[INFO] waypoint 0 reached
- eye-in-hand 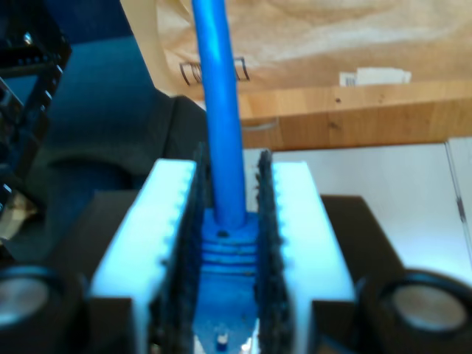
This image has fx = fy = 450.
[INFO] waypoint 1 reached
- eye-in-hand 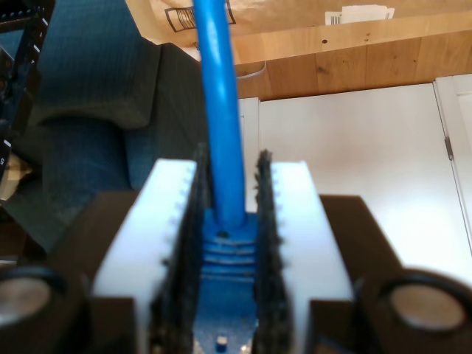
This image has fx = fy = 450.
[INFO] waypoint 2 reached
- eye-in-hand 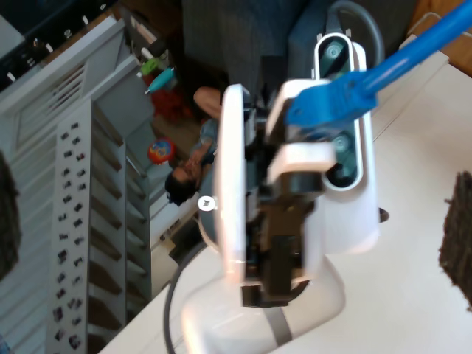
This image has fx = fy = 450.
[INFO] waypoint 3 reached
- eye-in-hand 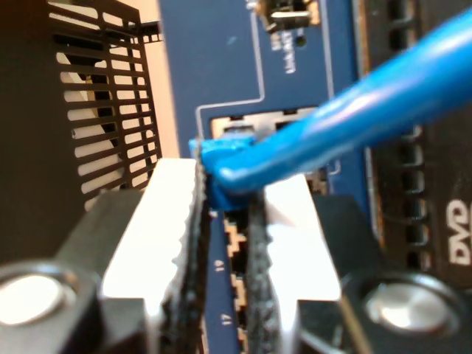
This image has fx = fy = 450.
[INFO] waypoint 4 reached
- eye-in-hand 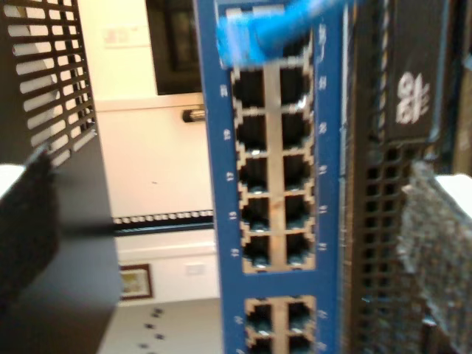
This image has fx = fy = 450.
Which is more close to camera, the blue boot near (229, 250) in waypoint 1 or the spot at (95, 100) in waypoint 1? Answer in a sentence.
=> Between the blue boot near (229, 250) in waypoint 1 and the spot at (95, 100) in waypoint 1, the one more in the foreground is the blue boot near (229, 250) in waypoint 1.
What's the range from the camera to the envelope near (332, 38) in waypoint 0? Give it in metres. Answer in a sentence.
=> The distance between the lens and the envelope near (332, 38) in waypoint 0 is 0.472 meters.
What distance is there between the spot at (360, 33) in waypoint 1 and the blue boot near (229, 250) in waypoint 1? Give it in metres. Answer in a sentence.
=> In the real scene, the spot at (360, 33) in waypoint 1 and the blue boot near (229, 250) in waypoint 1 are separated by 0.572 meters, point to point.
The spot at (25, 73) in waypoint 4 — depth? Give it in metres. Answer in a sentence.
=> The z-distance from the camera to the spot at (25, 73) in waypoint 4 is 0.400 meters.
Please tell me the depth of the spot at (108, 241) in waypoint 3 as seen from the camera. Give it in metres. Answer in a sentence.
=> The spot at (108, 241) in waypoint 3 sits 0.079 meters from the camera.
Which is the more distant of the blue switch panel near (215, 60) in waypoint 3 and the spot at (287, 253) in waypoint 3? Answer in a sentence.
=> Of the blue switch panel near (215, 60) in waypoint 3 and the spot at (287, 253) in waypoint 3, the one with the larger depth is the blue switch panel near (215, 60) in waypoint 3.
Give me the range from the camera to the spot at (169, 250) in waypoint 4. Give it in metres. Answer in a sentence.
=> From the lens, the spot at (169, 250) in waypoint 4 is about 2.119 meters away.
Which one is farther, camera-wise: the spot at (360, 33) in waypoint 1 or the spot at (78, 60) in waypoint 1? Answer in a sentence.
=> Between the spot at (78, 60) in waypoint 1 and the spot at (360, 33) in waypoint 1, the one that lies farther from the camera is the spot at (78, 60) in waypoint 1.
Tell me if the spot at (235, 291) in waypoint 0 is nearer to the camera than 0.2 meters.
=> yep
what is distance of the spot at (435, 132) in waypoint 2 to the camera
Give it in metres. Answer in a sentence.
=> The camera sees the spot at (435, 132) in waypoint 2 at a depth of 1.633 meters.
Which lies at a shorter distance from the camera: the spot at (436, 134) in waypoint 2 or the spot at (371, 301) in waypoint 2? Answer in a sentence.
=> Checking the spot at (436, 134) in waypoint 2 against the spot at (371, 301) in waypoint 2, the one with less depth is the spot at (371, 301) in waypoint 2.
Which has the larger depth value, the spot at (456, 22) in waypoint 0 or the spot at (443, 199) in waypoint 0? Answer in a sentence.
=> In terms of distance to the camera, between the spot at (456, 22) in waypoint 0 and the spot at (443, 199) in waypoint 0 the larger belongs to the spot at (443, 199) in waypoint 0.
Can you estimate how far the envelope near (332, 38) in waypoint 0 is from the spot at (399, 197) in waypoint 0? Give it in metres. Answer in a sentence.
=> The vector from the spot at (399, 197) in waypoint 0 to the envelope near (332, 38) in waypoint 0 has a length of 1.801 meters.
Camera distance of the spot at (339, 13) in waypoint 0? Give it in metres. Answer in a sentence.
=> The estimated depth of the spot at (339, 13) in waypoint 0 from the camera is 0.450 meters.
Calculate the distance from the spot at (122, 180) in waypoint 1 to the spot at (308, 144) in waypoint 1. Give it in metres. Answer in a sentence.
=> In the real scene, the spot at (122, 180) in waypoint 1 and the spot at (308, 144) in waypoint 1 are separated by 1.211 meters, point to point.
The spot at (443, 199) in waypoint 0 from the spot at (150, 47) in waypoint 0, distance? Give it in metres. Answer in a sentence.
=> A straight line from the spot at (443, 199) in waypoint 0 to the spot at (150, 47) in waypoint 0 would be 1.927 meters long.
